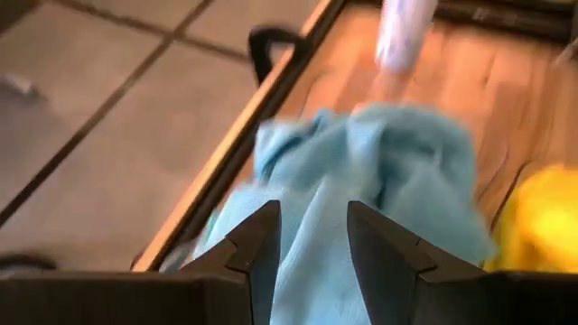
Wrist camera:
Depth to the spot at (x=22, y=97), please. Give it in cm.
174.4 centimeters
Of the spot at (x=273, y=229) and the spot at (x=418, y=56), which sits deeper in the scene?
the spot at (x=418, y=56)
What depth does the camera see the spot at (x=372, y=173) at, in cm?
20.0 centimeters
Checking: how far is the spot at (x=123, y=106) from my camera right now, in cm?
162.2 centimeters
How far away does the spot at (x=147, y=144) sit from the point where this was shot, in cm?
148.3 centimeters
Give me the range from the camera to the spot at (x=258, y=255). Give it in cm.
6.5 centimeters
